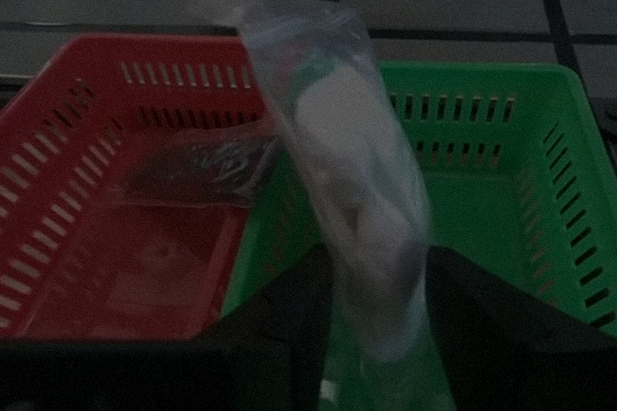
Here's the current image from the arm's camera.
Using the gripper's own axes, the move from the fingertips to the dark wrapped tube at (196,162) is 0.063m to the left, 0.013m up and 0.046m forward.
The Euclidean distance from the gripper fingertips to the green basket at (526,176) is 0.102m.
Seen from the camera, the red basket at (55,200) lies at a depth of 0.180m.
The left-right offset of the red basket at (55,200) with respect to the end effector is 0.139m to the left.
